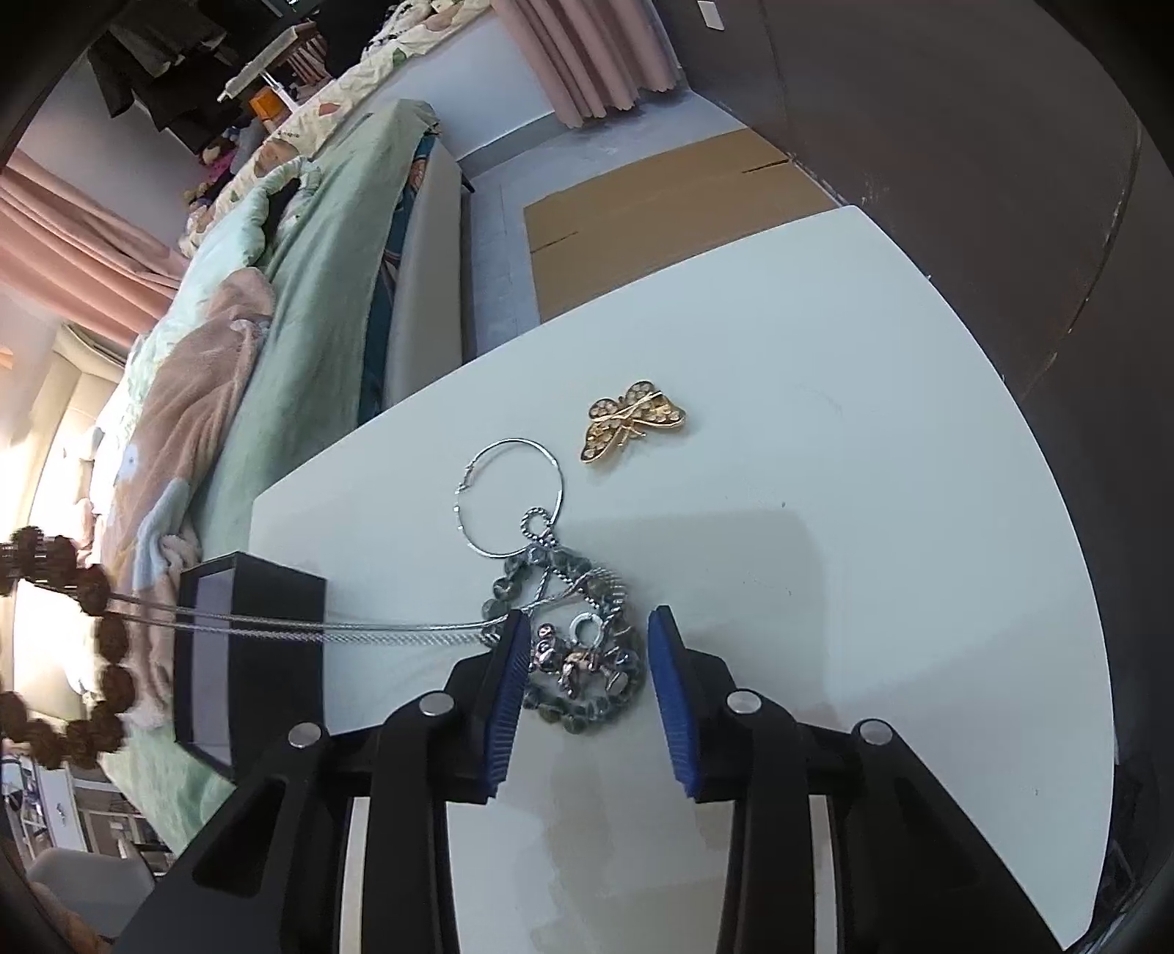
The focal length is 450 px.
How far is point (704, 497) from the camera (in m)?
0.153
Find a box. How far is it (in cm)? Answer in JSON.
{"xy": [242, 660], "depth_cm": 15.6}
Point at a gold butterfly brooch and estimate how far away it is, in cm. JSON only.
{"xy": [635, 425], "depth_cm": 16.9}
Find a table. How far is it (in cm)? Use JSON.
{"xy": [844, 455], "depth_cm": 13.6}
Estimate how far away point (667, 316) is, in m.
0.183
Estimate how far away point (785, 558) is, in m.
0.136
